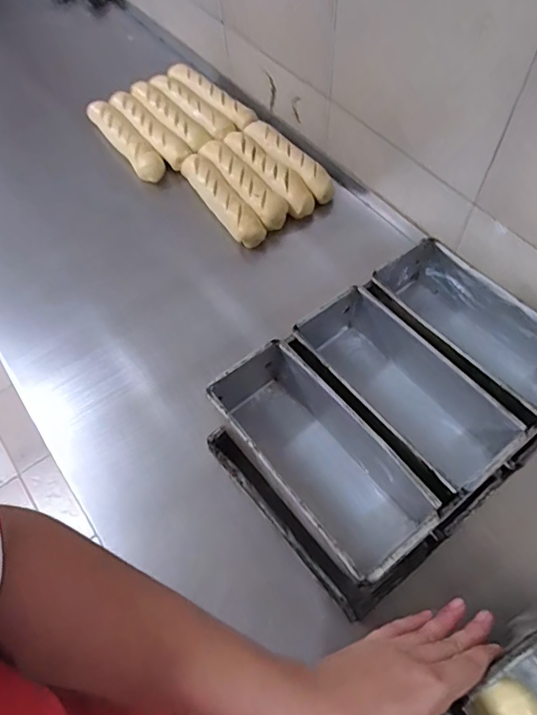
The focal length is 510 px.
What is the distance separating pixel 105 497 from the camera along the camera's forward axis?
2.112 ft

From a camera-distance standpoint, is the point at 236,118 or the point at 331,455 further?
the point at 236,118

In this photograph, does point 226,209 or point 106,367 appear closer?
point 106,367

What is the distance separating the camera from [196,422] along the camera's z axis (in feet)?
2.147

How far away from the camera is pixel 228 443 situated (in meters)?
0.567

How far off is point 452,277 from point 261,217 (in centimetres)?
32.4

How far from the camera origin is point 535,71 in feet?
1.713

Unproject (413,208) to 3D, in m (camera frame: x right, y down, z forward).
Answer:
(0.225, -0.233, 0.796)

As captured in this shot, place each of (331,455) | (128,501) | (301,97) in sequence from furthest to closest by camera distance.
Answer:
(301,97) > (128,501) > (331,455)

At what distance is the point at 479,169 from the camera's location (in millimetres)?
647

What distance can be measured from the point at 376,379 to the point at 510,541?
24.8cm

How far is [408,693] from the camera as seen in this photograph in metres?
0.324

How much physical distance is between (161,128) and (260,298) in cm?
42.8

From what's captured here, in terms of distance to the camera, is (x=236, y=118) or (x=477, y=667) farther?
(x=236, y=118)

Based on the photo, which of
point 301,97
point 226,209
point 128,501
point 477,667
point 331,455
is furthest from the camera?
point 301,97

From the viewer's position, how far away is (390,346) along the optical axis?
0.600 metres

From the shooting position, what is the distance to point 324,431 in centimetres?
56.0

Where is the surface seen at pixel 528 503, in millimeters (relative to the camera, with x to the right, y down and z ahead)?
(316, 177, 619)

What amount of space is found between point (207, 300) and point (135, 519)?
0.313 metres

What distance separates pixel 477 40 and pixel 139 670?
668mm

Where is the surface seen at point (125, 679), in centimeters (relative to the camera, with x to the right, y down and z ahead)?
(-8.7, 19.7, 31.2)

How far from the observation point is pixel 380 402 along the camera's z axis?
60.0 cm

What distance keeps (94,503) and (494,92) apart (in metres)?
0.678
